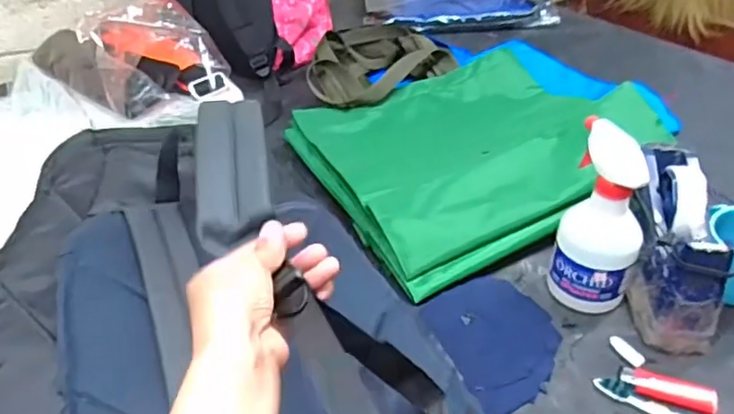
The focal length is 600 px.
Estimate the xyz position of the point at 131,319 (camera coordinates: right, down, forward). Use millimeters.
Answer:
(-206, 98, 522)

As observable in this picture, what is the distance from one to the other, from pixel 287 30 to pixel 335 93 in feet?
0.549

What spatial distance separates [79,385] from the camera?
1.596ft

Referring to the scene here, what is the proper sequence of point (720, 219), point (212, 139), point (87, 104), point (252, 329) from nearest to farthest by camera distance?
1. point (252, 329)
2. point (212, 139)
3. point (720, 219)
4. point (87, 104)

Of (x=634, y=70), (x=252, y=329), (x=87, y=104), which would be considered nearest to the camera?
(x=252, y=329)

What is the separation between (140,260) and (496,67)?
0.633 metres

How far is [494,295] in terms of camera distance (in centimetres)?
63.4

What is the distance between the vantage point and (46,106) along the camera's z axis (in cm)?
91.9

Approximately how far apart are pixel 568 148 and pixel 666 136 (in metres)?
0.129

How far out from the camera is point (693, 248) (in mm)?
529

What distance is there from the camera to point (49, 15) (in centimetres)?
107.1

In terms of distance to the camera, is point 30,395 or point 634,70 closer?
point 30,395

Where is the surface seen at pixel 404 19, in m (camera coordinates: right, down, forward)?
(0.073, -0.365, 1.159)

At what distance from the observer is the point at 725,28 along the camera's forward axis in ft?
5.280

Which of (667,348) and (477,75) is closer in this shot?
(667,348)

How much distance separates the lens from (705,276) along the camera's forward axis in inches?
21.01

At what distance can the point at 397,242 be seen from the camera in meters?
0.637

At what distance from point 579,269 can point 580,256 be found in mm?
14

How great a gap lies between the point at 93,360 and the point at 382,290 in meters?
0.264

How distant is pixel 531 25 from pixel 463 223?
684 mm

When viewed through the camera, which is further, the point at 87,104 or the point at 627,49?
the point at 627,49

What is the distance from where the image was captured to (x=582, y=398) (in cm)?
54.1

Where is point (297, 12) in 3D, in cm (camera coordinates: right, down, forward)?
(-12.0, -33.6, 102.8)
